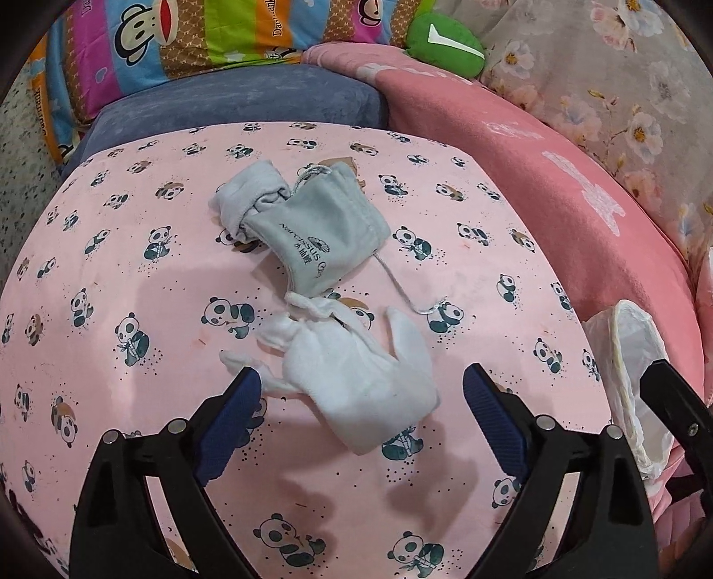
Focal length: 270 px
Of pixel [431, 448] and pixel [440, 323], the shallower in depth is pixel [431, 448].
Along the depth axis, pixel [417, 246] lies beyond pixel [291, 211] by 6.2 centimeters.
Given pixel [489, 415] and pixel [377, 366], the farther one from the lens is pixel [377, 366].
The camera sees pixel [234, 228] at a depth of 16.7 centimeters.
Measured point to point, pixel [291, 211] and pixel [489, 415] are 15.2 centimeters apart.
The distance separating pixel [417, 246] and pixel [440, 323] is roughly 7.2 centimeters.
